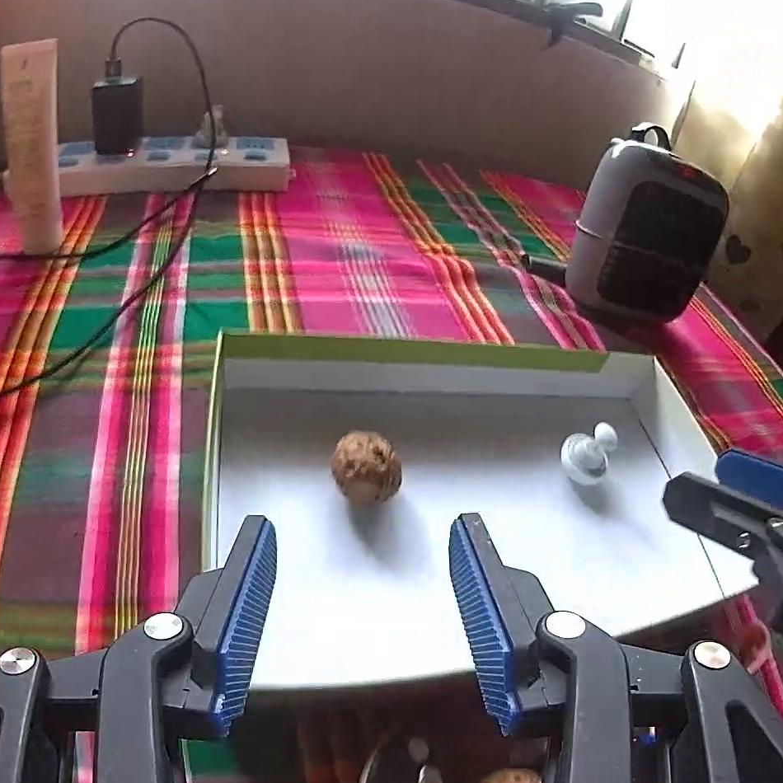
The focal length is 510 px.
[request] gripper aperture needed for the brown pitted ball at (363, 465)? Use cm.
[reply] about 2.7 centimetres
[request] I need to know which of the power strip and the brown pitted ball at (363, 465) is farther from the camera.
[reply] the power strip
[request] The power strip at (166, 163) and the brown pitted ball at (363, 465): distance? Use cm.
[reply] about 31.8 centimetres
